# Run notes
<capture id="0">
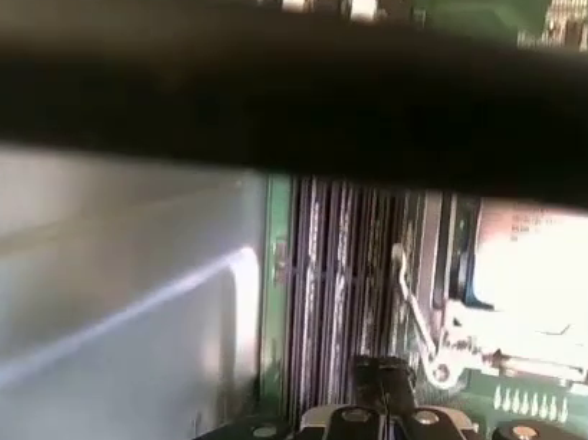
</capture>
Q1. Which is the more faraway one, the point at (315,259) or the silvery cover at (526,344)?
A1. the point at (315,259)

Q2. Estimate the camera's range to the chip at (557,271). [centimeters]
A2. 15.3 centimeters

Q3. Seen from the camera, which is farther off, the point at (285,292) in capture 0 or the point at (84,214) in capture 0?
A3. the point at (285,292) in capture 0

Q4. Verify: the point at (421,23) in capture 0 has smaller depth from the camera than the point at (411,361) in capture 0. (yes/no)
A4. yes

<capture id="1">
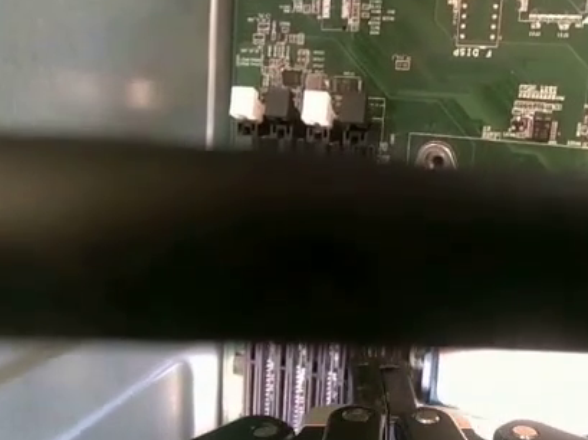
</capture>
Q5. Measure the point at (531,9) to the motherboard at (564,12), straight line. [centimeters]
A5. 0.8 centimeters

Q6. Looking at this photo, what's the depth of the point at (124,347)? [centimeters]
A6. 14.5 centimeters

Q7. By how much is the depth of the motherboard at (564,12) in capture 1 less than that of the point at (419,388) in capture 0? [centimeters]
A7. 4.9 centimeters

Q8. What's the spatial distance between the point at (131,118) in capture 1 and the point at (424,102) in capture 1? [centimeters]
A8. 7.5 centimeters

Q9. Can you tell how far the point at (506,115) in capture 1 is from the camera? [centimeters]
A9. 14.2 centimeters

